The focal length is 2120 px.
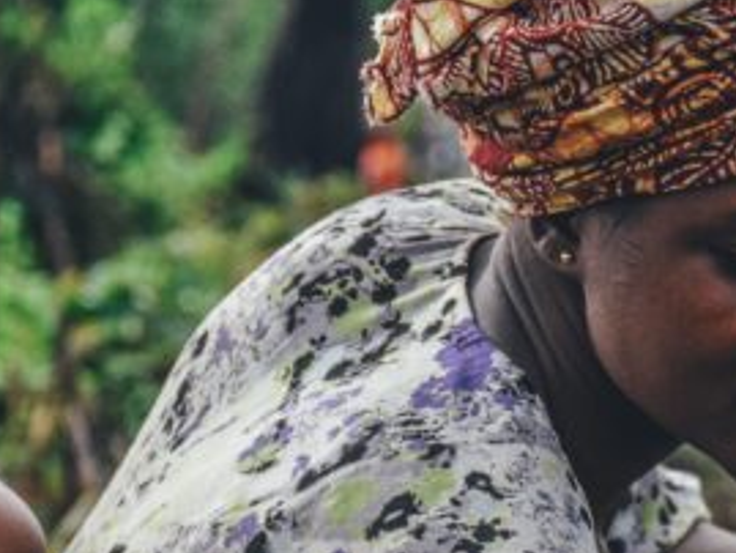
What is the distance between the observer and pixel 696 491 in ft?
8.58

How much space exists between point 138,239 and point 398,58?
6.28 m

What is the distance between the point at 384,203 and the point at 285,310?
188 millimetres

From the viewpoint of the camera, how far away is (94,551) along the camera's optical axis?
7.14ft

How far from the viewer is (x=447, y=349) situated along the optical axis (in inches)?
79.7

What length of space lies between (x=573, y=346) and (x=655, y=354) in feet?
0.39

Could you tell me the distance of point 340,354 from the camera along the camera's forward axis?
84.9 inches

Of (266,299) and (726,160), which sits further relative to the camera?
(266,299)

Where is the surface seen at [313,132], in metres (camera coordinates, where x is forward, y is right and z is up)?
(10.54, -0.27, 0.71)

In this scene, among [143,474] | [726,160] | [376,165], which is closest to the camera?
[726,160]

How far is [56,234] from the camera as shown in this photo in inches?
279

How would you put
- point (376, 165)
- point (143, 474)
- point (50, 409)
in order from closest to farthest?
point (143, 474) → point (50, 409) → point (376, 165)

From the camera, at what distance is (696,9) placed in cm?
178

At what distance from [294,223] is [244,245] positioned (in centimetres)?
86

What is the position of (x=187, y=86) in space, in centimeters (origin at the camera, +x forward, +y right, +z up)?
(1393, -118, 125)

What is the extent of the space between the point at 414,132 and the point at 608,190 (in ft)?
25.4

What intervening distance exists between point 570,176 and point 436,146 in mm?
3875

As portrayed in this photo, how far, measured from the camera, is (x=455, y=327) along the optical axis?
2059 mm

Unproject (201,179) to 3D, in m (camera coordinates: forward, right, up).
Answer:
(9.28, -0.73, 0.42)

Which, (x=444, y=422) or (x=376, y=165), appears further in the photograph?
(x=376, y=165)

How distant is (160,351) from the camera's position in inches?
238

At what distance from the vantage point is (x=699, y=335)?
1864mm

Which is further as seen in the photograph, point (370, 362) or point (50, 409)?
point (50, 409)
